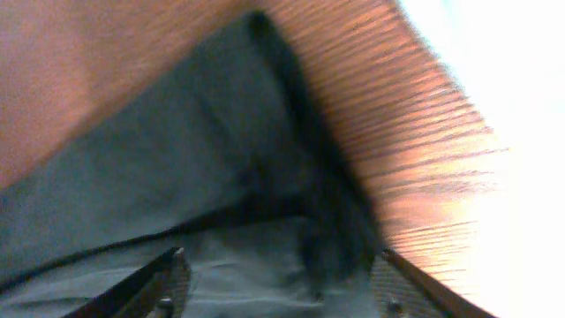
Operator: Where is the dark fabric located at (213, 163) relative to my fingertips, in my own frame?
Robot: 27 mm left, then 21 mm up, then 33 mm forward
